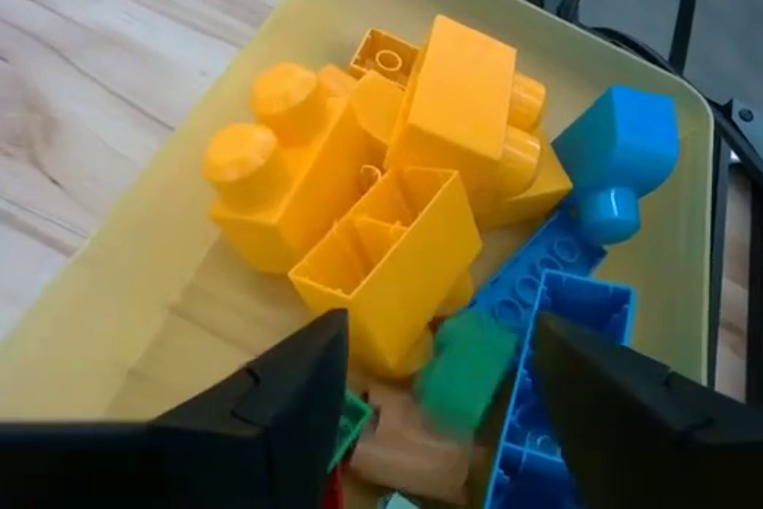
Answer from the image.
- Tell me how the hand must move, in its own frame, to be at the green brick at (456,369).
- right 9 millimetres, down 39 millimetres and forward 42 millimetres
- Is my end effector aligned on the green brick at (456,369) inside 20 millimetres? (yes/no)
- no
